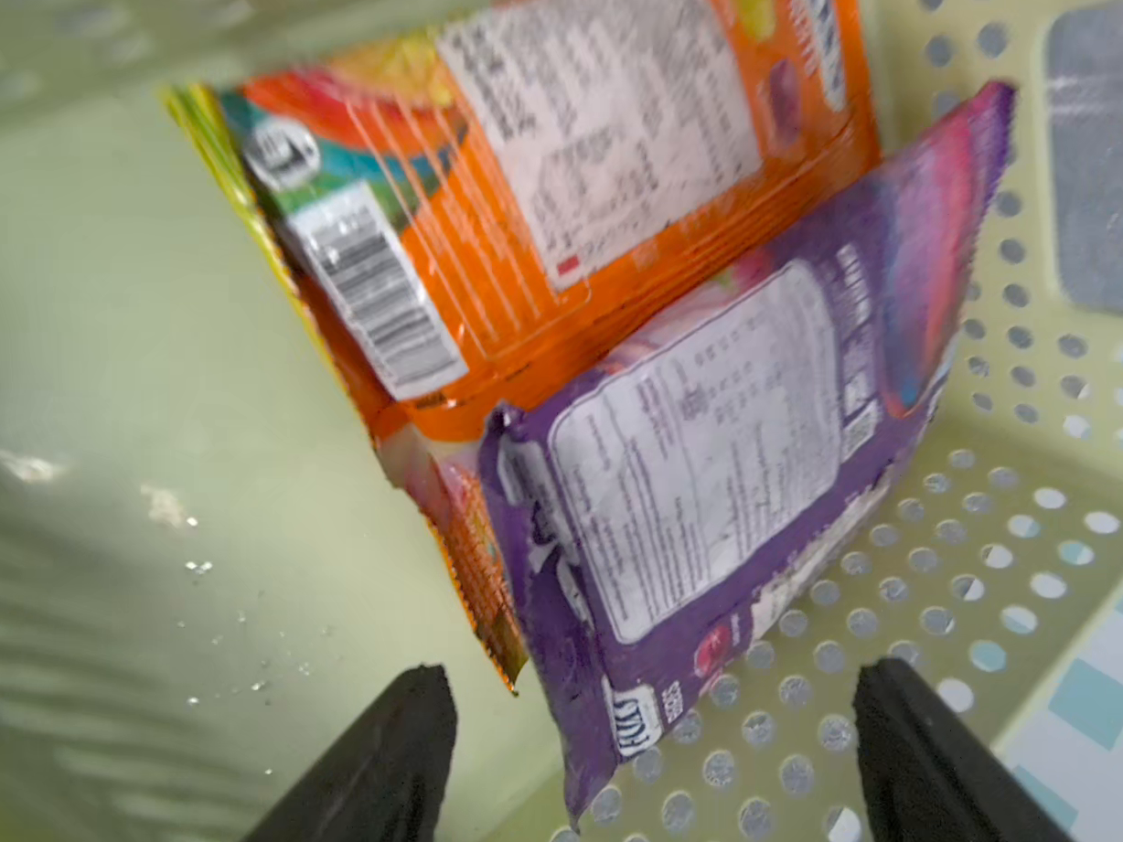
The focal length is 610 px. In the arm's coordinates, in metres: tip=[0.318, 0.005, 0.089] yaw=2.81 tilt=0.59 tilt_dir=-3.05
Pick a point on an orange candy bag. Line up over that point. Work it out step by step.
Orange candy bag: pixel (518, 171)
Going straight down, the gripper lands at: (587, 624)
Offset right in the picture ≈ -0.005 m
Offset up in the picture ≈ 0.078 m
Picture right, in the arm's axes = (cos(yaw), sin(yaw)) = (cos(2.81), sin(2.81)) = (-0.946, 0.326)
Picture up, in the arm's axes = (-sin(yaw), cos(yaw)) = (-0.326, -0.946)
Move = offset right × picture right + offset up × picture up = -0.005 × (-0.946, 0.326) + 0.078 × (-0.326, -0.946) = (-0.021, -0.075) m
Goal = tip + move = (0.318, 0.005) + (-0.021, -0.075) = (0.297, -0.070) m
Distance to move = √((-0.021)² + (-0.075)²) = 0.078 m
Lined up before the move (within 0.02 m)? 0.078 ≥ 0.02, so no
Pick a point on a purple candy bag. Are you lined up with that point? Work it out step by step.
Purple candy bag: pixel (682, 484)
Going straight down, the gripper lands at: (587, 624)
Offset right in the picture ≈ 0.017 m
Offset up in the picture ≈ 0.026 m
Picture right, in the arm's axes = (cos(yaw), sin(yaw)) = (cos(2.81), sin(2.81)) = (-0.946, 0.326)
Picture up, in the arm's axes = (-sin(yaw), cos(yaw)) = (-0.326, -0.946)
Move = offset right × picture right + offset up × picture up = 0.017 × (-0.946, 0.326) + 0.026 × (-0.326, -0.946) = (-0.025, -0.019) m
Goal = tip + move = (0.318, 0.005) + (-0.025, -0.019) = (0.293, -0.014) m
Distance to move = √((-0.025)² + (-0.019)²) = 0.031 m
Lined up (within 0.02 m)? 0.031 ≥ 0.02, so no
